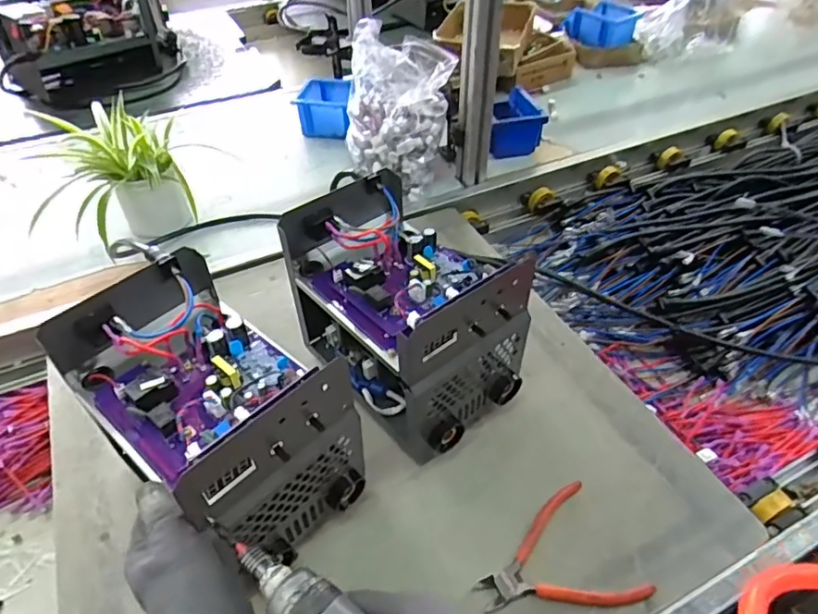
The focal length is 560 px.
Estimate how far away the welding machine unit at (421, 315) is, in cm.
59.0
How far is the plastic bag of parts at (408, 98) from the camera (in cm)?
86.9
